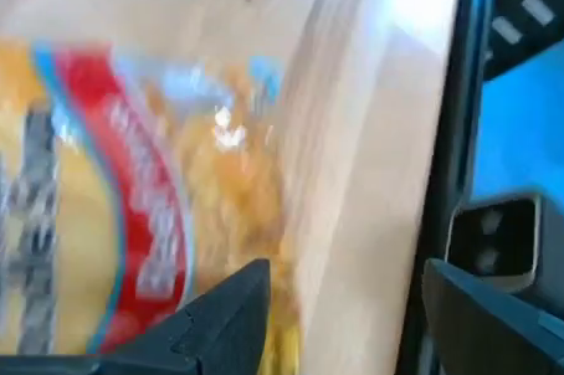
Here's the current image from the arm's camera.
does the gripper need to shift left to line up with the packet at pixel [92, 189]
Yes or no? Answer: yes
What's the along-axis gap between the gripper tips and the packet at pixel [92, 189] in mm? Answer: Around 10 millimeters forward.
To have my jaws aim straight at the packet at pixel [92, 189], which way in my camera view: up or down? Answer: Should be up.
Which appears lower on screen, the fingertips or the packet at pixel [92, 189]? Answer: In the picture, the fingertips appear lower than the packet at pixel [92, 189].
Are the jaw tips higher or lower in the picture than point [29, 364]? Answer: In the picture, the jaw tips appear higher than point [29, 364].
